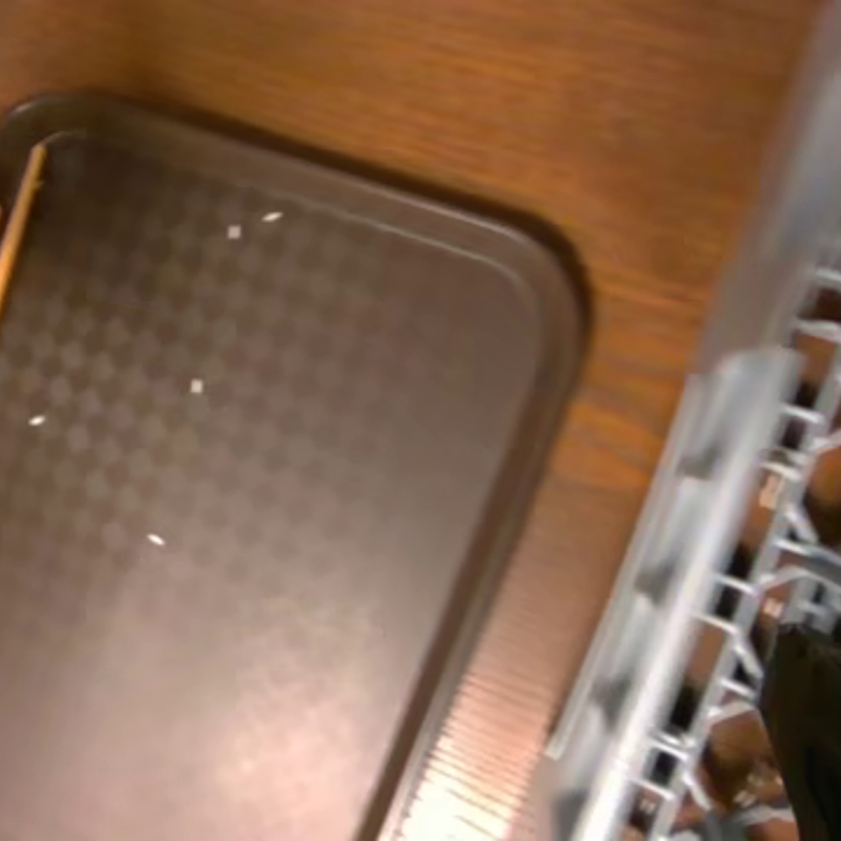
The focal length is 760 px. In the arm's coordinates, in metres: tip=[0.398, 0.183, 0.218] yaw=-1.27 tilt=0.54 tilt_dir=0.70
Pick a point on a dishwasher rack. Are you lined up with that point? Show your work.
Dishwasher rack: at (643, 732)
Where the gripper would land: (504, 537)
Offset right in the image ≈ 0.048 m
Offset up in the image ≈ -0.055 m
Image right, in the arm's axes = (cos(yaw), sin(yaw)) = (cos(-1.27), sin(-1.27)) = (0.296, -0.955)
Image up, in the arm's axes = (-sin(yaw), cos(yaw)) = (0.955, 0.296)
Move = offset right × image right + offset up × image up = 0.048 × (0.296, -0.955) + (-0.055) × (0.955, 0.296) = (-0.038, -0.062) m
Goal = tip + move = (0.398, 0.183) + (-0.038, -0.062) = (0.360, 0.121) m
Length of the move = √((-0.038)² + (-0.062)²) = 0.073 m
Lined up (within 0.02 m)? 0.073 ≥ 0.02, so no
